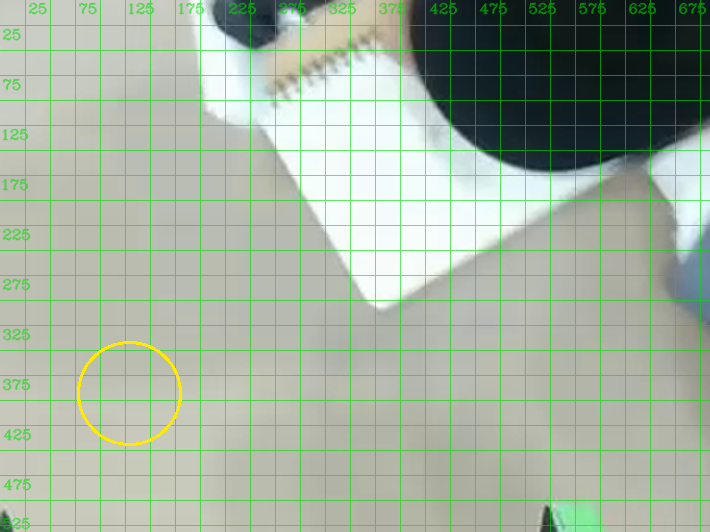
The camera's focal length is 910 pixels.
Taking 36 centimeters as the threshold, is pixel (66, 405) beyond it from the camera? yes
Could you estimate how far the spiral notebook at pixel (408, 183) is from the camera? approximately 52.0 centimeters
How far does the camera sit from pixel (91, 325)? approximately 51.1 centimeters
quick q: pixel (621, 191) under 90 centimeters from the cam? yes
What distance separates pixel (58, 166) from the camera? approximately 53.3 centimeters
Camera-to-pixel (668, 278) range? approximately 50.4 centimeters
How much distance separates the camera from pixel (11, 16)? approximately 55.8 centimeters
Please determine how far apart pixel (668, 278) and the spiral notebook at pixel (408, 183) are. approximately 16.0 centimeters
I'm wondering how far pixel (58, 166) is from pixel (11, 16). approximately 11.7 centimeters
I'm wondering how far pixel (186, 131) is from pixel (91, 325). approximately 12.8 centimeters
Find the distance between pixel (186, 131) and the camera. approximately 53.4 centimeters
